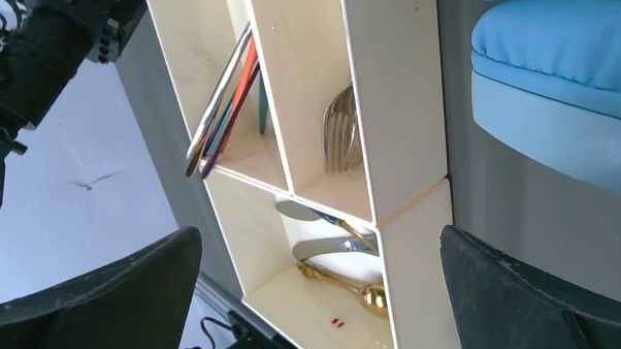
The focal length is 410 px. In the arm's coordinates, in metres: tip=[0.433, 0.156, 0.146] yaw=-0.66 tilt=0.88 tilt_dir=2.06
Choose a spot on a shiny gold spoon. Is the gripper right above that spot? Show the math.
Shiny gold spoon: pixel (372, 297)
Spot straight below the gripper: (494, 133)
Error right in the picture ~ -0.065 m
Error up in the picture ~ -0.179 m
Picture right, in the arm's axes = (cos(yaw), sin(yaw)) = (cos(-0.66), sin(-0.66)) = (0.790, -0.613)
Picture up, in the arm's axes = (-sin(yaw), cos(yaw)) = (0.613, 0.790)
Move = error right * picture right + error up * picture up = -0.065 * (0.790, -0.613) + (-0.179) * (0.613, 0.790) = (-0.161, -0.102) m
Goal = tip + move = (0.433, 0.156) + (-0.161, -0.102) = (0.272, 0.054) m
Distance to move = sqrt((-0.161)**2 + (-0.102)**2) = 0.191 m
Lined up (within 0.02 m)? 0.191 >= 0.02, so no
